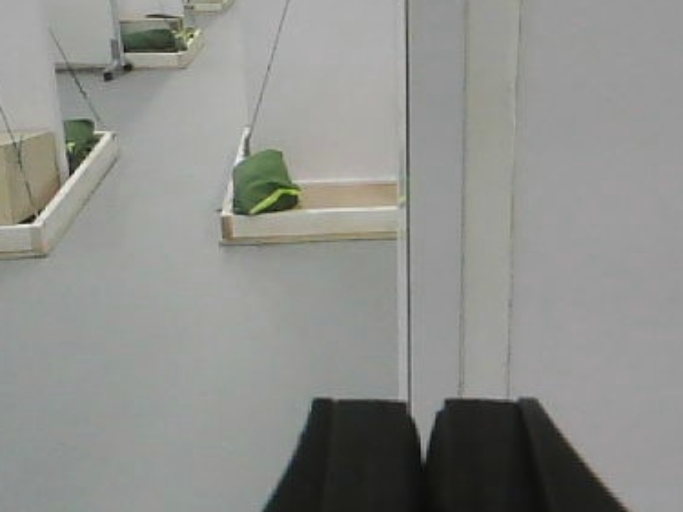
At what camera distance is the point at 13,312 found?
7.951 feet

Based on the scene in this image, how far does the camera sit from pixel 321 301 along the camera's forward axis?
2.42 meters

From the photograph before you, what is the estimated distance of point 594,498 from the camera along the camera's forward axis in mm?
91

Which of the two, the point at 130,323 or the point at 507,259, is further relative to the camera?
the point at 130,323

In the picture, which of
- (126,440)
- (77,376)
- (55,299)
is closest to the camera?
(126,440)

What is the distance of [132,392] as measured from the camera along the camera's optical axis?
2.01 metres

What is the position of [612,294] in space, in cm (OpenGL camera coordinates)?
(16.3, -2.3, -53.0)

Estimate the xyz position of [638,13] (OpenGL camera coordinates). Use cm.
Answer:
(15.9, 13.0, -47.1)

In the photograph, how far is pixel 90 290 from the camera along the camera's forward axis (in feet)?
8.30

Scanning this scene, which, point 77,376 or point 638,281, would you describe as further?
point 77,376

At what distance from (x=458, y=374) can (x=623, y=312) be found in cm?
10.7

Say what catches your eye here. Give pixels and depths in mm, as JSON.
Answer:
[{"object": "white jamb", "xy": [474, 124], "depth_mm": 483}]

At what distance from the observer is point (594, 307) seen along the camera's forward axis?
0.53 m

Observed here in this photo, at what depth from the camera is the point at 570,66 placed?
18.83 inches

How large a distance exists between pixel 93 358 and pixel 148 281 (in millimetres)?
437

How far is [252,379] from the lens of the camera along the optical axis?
2.04 meters

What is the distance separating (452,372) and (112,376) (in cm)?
165.6

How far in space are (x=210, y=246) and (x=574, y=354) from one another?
2.33 m
